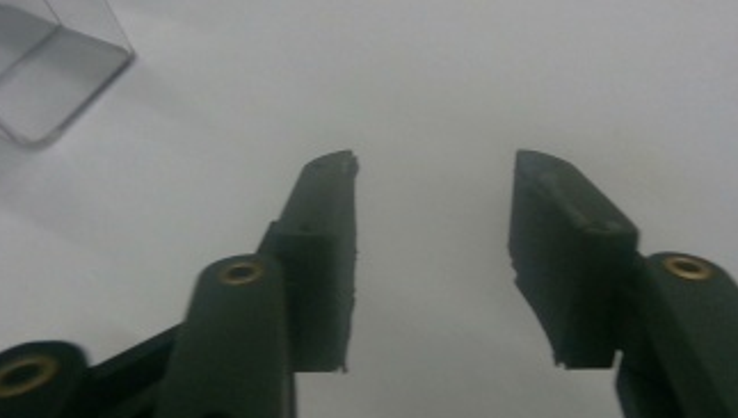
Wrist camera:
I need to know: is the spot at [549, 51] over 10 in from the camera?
No.
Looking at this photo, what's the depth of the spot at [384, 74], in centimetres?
Approximately 20.5 cm.
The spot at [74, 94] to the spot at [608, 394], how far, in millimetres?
I get 221 mm.
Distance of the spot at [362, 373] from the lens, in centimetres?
About 14.5 cm from the camera.
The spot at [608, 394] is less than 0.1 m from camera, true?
No.
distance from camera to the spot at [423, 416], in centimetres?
Looks like 13.8 cm.
